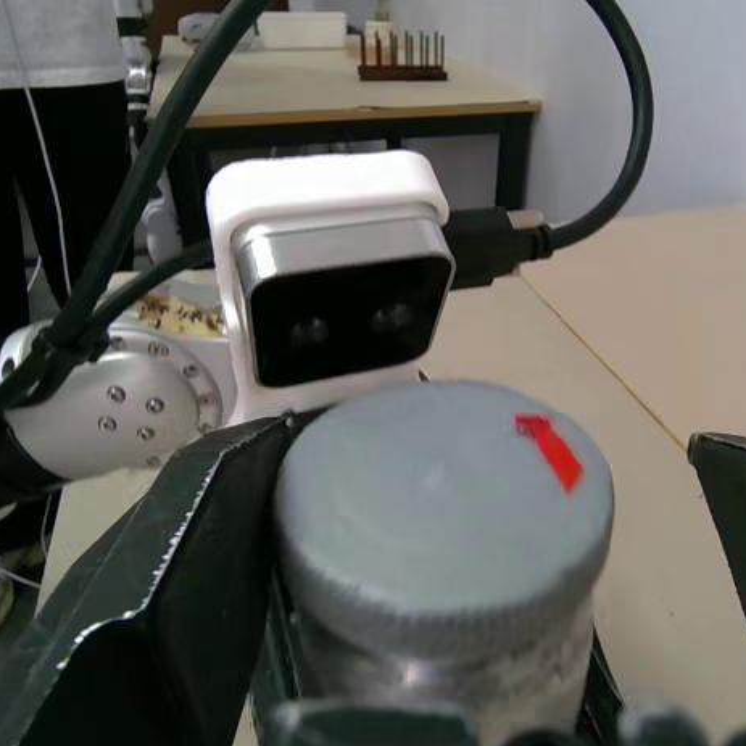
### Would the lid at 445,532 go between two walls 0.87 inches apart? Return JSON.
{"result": false}

